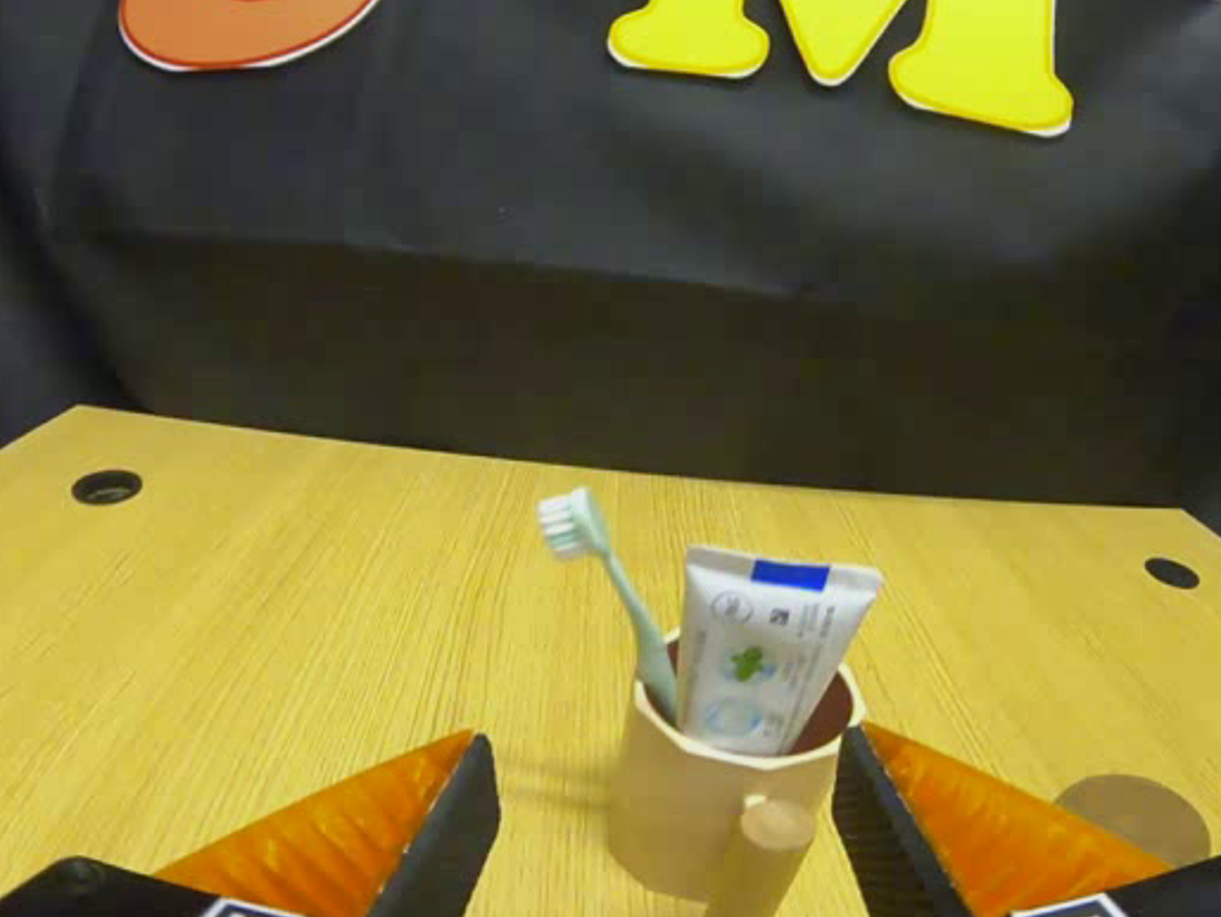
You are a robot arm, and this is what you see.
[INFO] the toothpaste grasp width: 39 millimetres.
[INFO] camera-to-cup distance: 190 millimetres.
